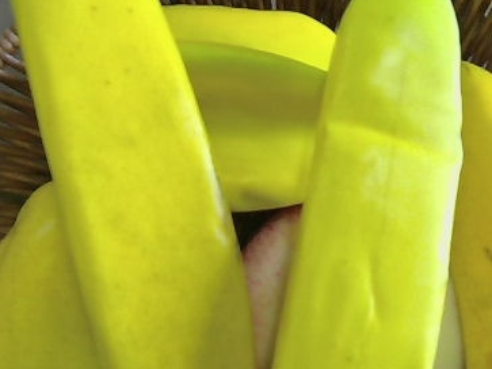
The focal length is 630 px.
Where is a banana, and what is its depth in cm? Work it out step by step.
Position in the image: (144, 213)
Edge pixels: (56, 195), (210, 157)
Apparent size = sqrt((210 - 56)^2 + (195 - 157)^2) = 159 px
Real size ≈ 3.5 cm
Distance from the camera = focal length * real size / apparent size = 630 * 3.5 / 159 = 13.9 cm
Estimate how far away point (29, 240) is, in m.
0.177
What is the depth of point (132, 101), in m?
0.139
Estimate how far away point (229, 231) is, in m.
0.143
